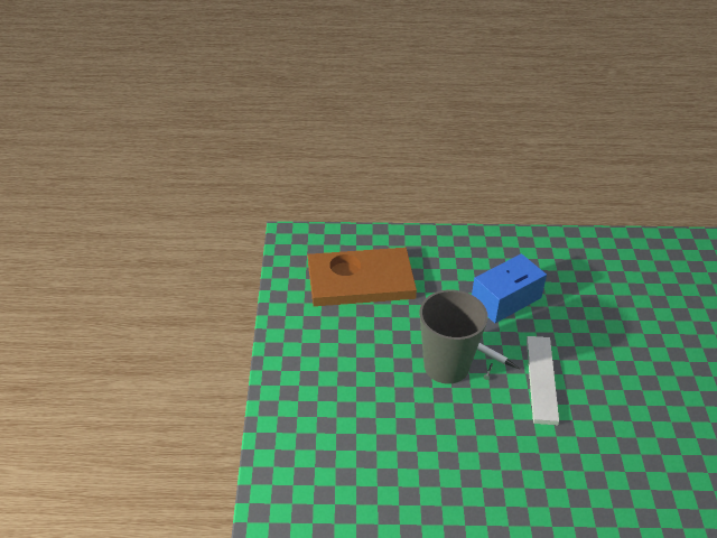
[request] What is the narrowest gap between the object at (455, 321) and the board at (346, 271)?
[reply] 87 millimetres.
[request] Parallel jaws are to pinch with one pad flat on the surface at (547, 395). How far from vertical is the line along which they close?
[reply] 0°.
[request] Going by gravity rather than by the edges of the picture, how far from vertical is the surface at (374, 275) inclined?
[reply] 90°.
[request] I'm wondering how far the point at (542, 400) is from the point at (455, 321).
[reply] 136 millimetres.
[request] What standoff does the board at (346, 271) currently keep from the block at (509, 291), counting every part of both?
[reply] 71 millimetres.
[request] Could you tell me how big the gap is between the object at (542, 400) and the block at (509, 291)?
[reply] 43 millimetres.
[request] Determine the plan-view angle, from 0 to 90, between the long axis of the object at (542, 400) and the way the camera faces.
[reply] 3°.
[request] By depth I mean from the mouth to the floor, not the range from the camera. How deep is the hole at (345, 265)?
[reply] 15 millimetres.
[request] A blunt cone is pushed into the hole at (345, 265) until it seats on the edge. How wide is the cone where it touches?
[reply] 41 millimetres.
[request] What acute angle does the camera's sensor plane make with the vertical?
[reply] 44°.
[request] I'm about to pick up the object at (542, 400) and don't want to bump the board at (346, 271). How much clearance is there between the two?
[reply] 151 millimetres.
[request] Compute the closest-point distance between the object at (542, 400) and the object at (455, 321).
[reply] 70 millimetres.
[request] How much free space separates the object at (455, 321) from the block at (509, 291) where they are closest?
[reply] 65 millimetres.
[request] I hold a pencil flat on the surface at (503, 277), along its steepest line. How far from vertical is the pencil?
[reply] 89°.
